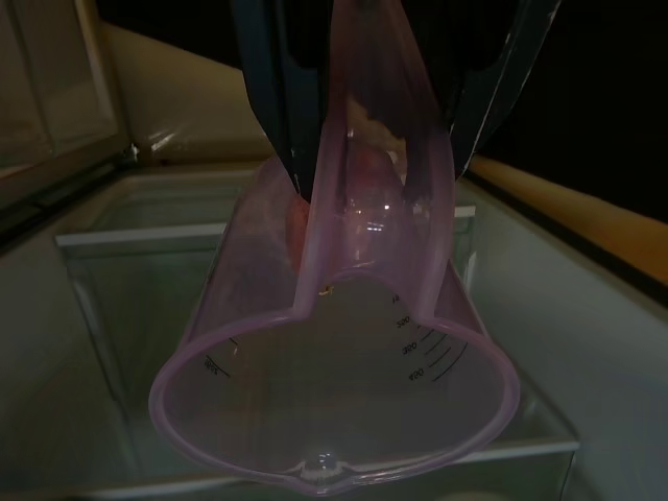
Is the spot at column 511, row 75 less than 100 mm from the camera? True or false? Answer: true
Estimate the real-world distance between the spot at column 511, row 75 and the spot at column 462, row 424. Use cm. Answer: 8.8
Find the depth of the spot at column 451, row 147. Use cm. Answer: 7.4
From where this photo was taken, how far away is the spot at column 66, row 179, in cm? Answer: 45.1
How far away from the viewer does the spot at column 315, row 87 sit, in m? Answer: 0.066
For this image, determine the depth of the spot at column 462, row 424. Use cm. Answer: 11.1
